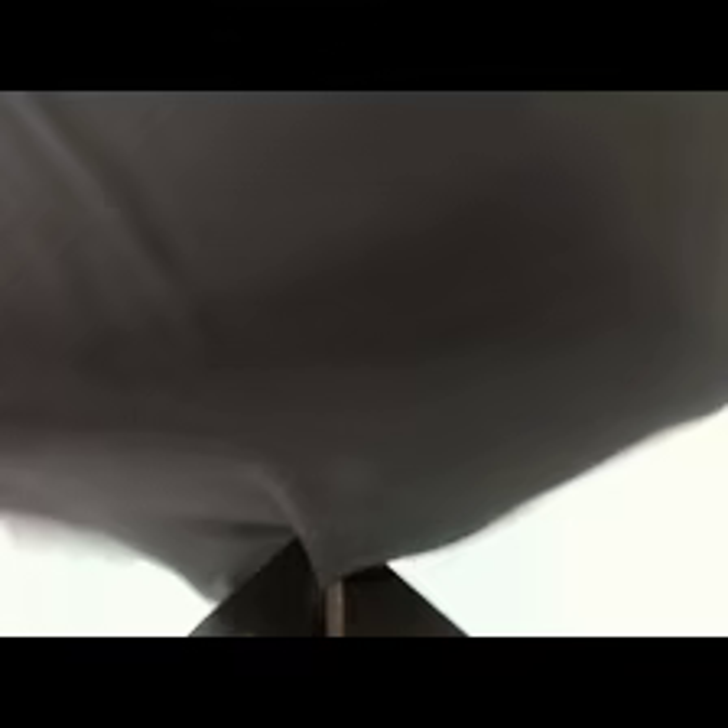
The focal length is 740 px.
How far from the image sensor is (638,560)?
0.935 feet

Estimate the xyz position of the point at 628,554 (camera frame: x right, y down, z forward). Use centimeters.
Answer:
(12.0, 5.8, 28.7)

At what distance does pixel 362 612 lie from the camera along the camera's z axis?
5.63 inches

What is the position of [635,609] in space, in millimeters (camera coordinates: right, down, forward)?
(123, 79, 289)

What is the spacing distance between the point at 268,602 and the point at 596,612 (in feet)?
0.662

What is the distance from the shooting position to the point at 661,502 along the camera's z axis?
276 mm

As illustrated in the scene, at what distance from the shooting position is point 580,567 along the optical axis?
0.301 meters

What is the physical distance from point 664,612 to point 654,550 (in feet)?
0.079

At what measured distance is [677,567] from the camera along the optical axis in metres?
0.277

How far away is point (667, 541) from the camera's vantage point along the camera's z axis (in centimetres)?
27.7

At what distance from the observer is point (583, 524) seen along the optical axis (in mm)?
296

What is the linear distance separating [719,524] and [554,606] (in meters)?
0.076

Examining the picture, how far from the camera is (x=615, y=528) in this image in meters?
0.288

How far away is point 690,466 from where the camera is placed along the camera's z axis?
0.268 m

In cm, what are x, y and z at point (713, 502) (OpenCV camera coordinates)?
(14.0, 3.5, 26.4)
